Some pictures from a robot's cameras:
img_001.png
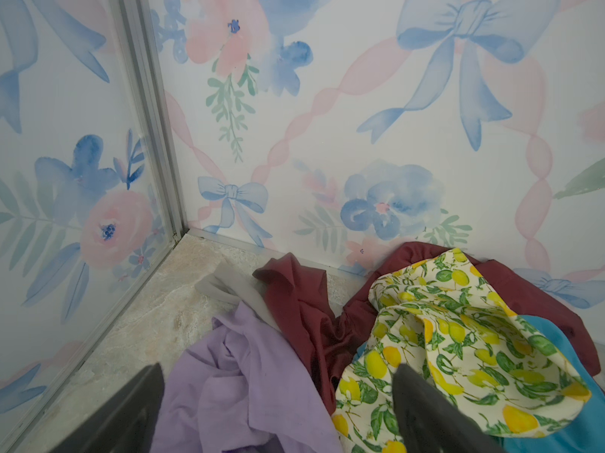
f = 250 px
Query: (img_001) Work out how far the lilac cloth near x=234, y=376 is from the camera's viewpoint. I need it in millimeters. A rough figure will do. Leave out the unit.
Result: 273
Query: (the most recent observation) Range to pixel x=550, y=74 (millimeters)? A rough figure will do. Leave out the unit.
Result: 309
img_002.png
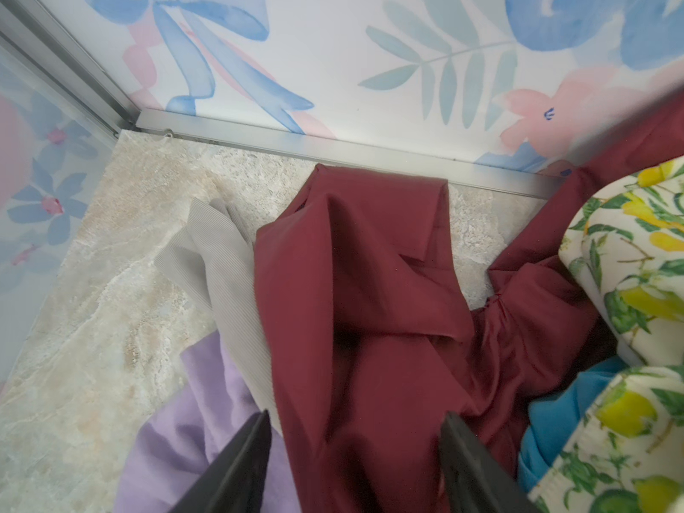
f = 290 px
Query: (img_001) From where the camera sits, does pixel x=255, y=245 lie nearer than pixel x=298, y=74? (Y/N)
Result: N
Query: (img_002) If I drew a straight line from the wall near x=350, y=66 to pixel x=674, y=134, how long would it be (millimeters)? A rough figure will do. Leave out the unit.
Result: 201
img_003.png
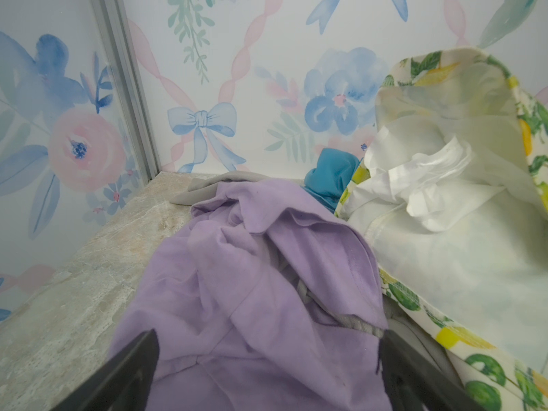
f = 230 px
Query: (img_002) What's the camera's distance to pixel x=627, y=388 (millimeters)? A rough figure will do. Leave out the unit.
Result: 110
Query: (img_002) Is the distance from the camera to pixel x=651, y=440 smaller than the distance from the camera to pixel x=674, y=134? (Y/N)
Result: Y
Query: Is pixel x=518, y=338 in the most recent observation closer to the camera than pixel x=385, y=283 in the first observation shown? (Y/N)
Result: Y
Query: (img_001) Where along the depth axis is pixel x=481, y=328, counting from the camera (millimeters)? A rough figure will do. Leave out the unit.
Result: 303
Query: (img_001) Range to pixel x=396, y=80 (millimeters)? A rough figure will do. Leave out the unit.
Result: 333
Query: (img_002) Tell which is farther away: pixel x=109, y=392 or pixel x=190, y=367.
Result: pixel x=109, y=392
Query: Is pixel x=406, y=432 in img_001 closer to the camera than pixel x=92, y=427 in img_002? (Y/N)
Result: Y
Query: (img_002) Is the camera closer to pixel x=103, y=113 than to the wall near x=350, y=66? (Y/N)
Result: N
